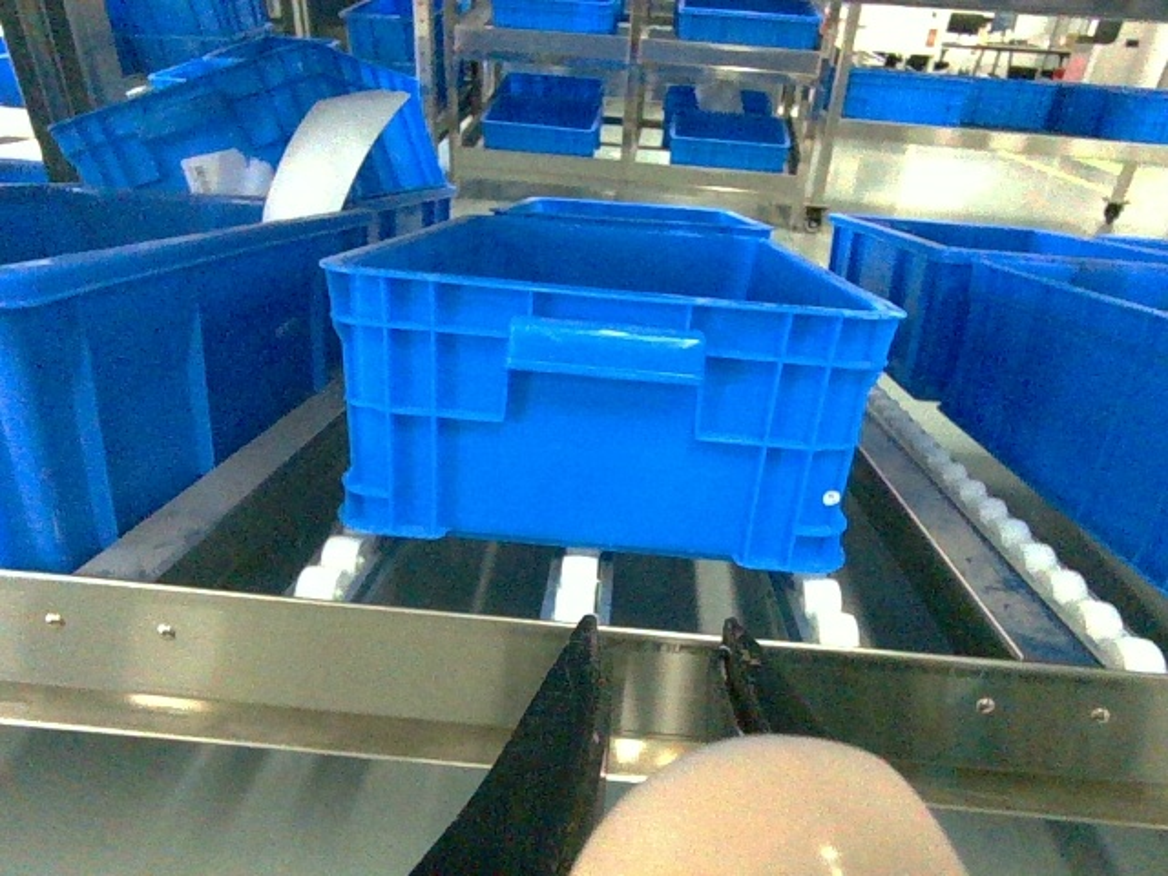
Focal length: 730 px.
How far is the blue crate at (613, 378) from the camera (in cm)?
39.4
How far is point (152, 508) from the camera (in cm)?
41.8
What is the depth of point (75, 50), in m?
0.918
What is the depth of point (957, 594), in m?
0.407
